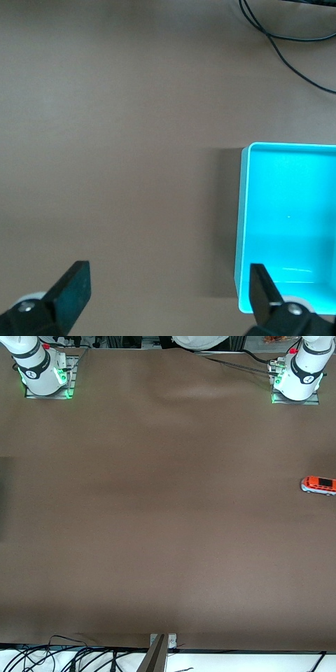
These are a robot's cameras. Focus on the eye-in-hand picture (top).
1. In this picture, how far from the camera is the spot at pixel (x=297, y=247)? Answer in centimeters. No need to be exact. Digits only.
58
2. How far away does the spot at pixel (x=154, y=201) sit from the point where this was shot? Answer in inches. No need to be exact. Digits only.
23
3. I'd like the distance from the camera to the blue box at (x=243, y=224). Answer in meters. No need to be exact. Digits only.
0.51
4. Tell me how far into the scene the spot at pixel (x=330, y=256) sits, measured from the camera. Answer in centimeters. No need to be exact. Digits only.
58
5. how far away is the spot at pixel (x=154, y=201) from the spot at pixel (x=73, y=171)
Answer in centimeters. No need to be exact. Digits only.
19
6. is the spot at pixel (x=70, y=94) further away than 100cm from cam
nope
